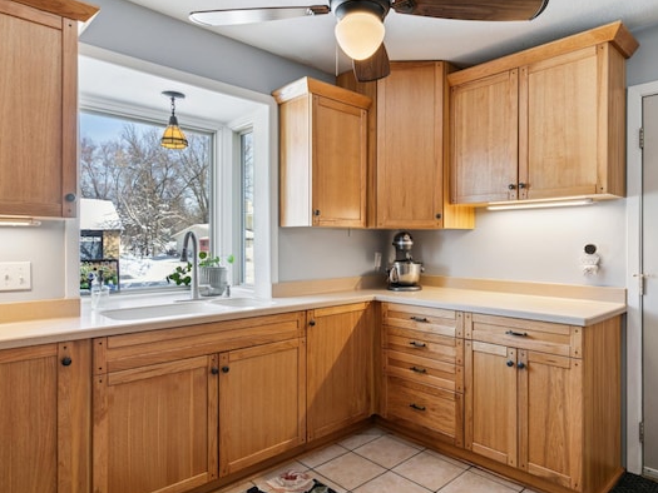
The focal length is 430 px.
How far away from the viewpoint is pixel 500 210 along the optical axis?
2.93 meters

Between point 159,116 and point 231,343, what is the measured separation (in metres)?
1.63

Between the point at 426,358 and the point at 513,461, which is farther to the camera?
the point at 426,358

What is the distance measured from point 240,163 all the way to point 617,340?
271 cm

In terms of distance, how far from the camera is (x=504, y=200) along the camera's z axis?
2.61 meters

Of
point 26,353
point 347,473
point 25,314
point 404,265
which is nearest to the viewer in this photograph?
point 26,353

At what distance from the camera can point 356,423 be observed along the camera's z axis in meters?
2.87

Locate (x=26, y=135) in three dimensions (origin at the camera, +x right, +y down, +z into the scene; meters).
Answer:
(-1.21, -0.45, 1.83)

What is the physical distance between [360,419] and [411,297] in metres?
0.89

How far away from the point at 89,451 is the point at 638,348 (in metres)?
2.74

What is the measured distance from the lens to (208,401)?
7.04 ft

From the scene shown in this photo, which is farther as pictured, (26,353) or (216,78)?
(216,78)

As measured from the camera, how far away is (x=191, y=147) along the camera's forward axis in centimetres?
314

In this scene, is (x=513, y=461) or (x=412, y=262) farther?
(x=412, y=262)

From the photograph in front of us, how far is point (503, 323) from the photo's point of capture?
225 centimetres

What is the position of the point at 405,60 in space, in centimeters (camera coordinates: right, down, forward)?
(52, -125, 292)

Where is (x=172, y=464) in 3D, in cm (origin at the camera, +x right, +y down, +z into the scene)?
(-72, 101, 203)

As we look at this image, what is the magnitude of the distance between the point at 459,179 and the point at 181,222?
1.91 meters

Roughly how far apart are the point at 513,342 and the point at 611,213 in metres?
0.98

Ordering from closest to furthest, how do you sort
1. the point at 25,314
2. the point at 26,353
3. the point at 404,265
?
the point at 26,353 < the point at 25,314 < the point at 404,265

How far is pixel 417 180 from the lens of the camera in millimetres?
2933

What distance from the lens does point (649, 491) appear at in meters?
2.13

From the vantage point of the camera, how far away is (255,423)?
2.31m
